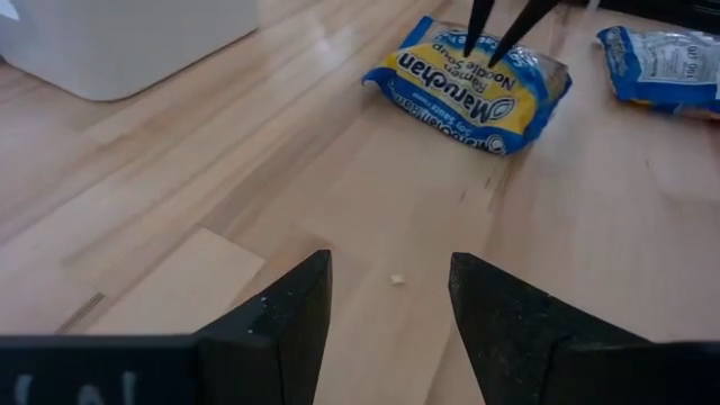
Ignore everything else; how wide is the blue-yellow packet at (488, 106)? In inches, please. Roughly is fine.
3 inches.
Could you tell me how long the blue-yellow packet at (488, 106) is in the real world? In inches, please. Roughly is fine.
5 inches.
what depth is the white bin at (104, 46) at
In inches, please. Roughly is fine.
9 inches.
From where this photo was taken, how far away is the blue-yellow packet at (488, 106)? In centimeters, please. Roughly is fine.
24 centimeters.
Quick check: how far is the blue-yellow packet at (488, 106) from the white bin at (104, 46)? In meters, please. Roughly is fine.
0.25 meters.
